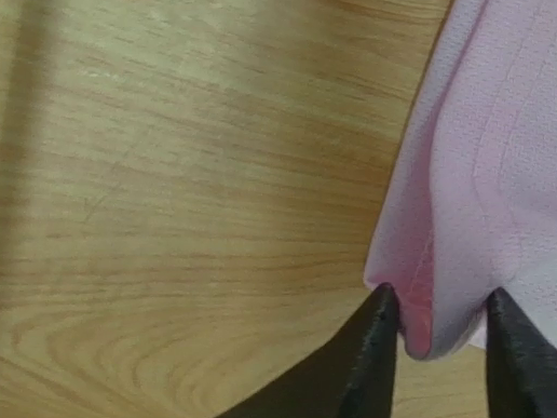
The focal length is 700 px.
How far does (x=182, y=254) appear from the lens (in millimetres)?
155

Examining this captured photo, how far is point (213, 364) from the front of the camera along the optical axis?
16.5cm

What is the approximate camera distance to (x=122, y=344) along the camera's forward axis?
0.535ft

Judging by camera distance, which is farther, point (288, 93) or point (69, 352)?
point (69, 352)

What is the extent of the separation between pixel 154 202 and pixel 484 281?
0.233 ft

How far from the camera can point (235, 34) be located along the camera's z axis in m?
0.137

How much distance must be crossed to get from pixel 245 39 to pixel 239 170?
0.086ft

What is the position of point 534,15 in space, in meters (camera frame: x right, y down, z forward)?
(0.050, -0.039, 0.132)

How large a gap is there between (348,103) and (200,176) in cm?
3.3

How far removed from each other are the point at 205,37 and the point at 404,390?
92 mm

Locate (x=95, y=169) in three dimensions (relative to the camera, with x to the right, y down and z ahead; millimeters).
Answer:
(-34, -8, 149)

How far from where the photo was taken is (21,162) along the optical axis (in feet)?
0.487

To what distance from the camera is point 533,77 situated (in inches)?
5.37

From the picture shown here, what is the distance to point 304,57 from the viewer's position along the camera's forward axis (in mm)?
138

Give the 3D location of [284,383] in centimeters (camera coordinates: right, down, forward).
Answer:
(0.1, 2.3, 9.4)

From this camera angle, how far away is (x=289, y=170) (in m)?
0.147

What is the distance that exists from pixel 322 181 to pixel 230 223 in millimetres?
21

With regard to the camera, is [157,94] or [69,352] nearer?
[157,94]

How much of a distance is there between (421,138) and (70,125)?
0.068m

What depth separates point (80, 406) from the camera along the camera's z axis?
170 millimetres

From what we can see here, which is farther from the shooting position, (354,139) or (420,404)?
(420,404)
